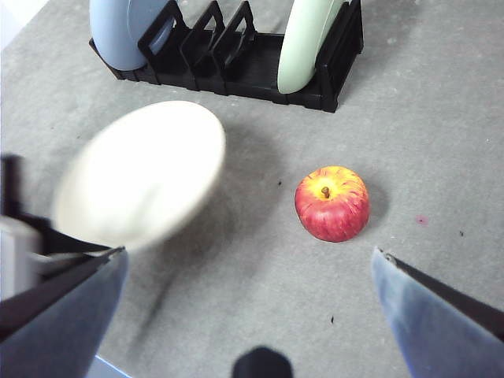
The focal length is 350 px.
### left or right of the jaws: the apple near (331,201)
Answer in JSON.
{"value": "right"}

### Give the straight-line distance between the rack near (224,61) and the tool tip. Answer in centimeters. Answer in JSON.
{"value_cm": 43.3}

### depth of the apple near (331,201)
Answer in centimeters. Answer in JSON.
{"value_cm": 32.5}

